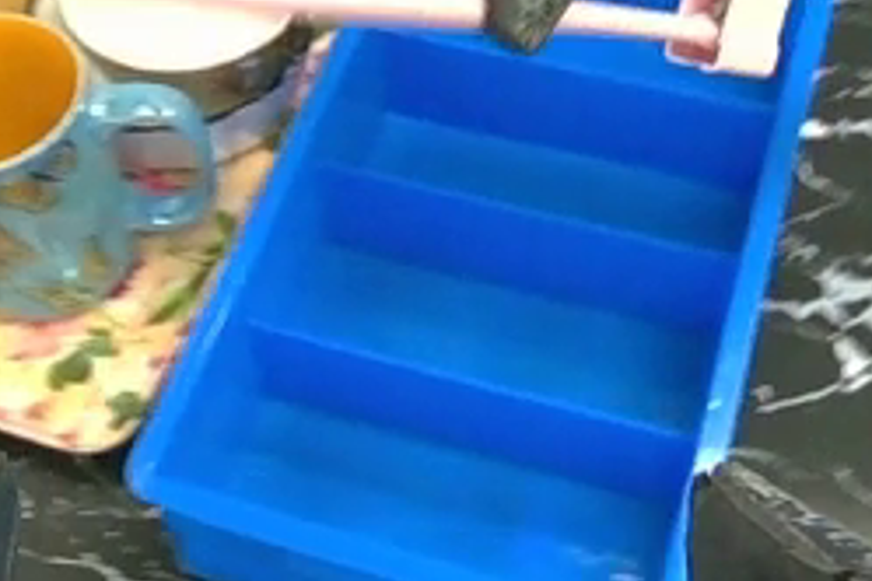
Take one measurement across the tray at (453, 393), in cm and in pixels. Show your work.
Actual span ≈ 19.4 cm
Opposite edges: (276, 177), (753, 329)
Span in pixels = √((753 − 276)² + (329 − 177)²) = 501 px
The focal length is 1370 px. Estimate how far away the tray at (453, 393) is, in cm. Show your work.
Distance from the camera = focal length × actual span / span in pixels = 1370 × 19.4 / 501 = 53.0 cm
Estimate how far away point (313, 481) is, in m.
0.568
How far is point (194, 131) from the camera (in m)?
0.562
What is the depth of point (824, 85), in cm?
67.0
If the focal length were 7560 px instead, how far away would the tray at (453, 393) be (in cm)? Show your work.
Distance from the camera = focal length × actual span / span in pixels = 7560 × 19.4 / 501 = 292.7 cm
